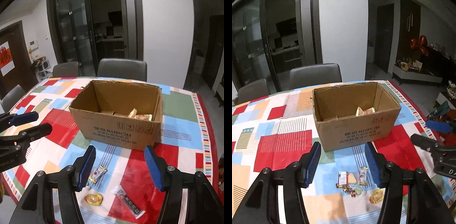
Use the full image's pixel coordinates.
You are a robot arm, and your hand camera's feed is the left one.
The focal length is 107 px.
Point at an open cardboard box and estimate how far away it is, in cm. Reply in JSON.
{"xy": [118, 132], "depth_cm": 26.9}
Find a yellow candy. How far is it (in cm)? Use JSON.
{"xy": [93, 199], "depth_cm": 21.3}
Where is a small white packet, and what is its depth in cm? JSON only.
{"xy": [99, 174], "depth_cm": 27.0}
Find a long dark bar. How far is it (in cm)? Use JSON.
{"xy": [128, 200], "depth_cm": 21.0}
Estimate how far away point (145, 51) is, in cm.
109.6
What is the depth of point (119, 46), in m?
2.749
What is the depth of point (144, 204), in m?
0.210
